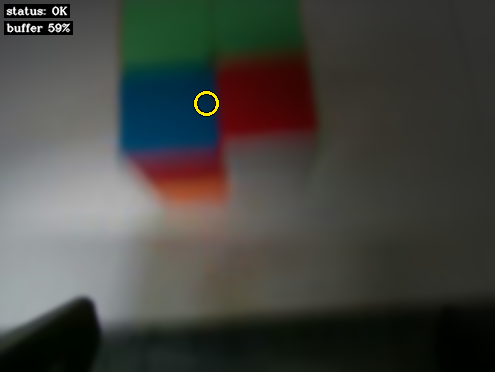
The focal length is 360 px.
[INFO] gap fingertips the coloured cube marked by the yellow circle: 59 mm
